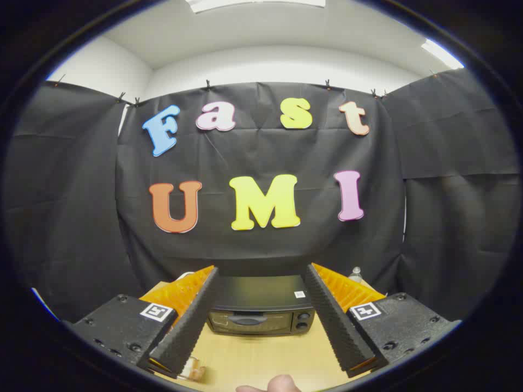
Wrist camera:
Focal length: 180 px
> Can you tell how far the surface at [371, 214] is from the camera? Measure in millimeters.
about 869 millimeters
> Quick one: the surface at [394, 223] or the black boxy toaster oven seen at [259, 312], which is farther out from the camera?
the surface at [394, 223]
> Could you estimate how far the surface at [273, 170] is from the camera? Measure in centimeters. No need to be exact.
about 90 centimeters
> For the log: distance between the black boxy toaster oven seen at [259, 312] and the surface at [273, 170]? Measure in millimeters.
about 739 millimeters
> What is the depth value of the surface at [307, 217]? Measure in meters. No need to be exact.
about 0.87 meters
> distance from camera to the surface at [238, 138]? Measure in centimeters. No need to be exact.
about 91 centimeters
